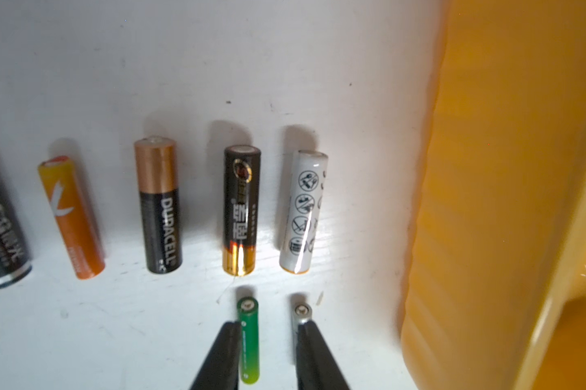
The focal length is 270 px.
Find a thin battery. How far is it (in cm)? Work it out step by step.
Position in the image: (240, 156)
Edge pixels: (240, 276), (242, 145)
Size in the image = sqrt((242 - 240)**2 + (276 - 145)**2) = 131 px
True size ~ 5.0 cm
Distance from the camera = focal length * true size / size in the image = 270 * 5.0 / 131 = 10.3 cm
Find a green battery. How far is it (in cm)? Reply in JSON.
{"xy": [246, 305], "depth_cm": 12.6}
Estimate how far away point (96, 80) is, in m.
0.093
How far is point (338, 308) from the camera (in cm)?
14.4
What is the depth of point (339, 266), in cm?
13.5
